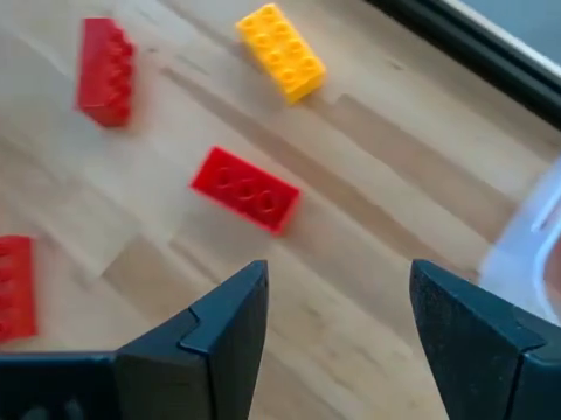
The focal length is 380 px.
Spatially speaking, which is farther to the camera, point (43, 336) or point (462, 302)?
point (43, 336)

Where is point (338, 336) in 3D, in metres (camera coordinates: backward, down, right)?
(-0.242, 0.082, 0.038)

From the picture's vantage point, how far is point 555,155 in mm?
252

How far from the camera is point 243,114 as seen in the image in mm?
275

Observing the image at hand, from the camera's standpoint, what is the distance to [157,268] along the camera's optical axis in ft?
0.847

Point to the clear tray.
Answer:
(558, 188)

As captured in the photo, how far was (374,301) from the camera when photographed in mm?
245

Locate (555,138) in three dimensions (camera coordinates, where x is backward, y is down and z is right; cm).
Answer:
(-25.4, -5.1, 19.6)

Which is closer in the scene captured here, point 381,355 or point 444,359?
point 444,359

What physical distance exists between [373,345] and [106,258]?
0.610 ft

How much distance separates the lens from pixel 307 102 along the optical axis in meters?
0.273

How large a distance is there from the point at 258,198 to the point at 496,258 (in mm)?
163

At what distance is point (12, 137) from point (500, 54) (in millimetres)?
350

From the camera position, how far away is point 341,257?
0.252 meters

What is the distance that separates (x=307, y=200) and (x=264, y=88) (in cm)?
8.9

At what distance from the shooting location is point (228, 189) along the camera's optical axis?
9.57 inches

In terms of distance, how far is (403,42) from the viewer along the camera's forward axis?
10.94 inches

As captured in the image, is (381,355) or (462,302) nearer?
(462,302)
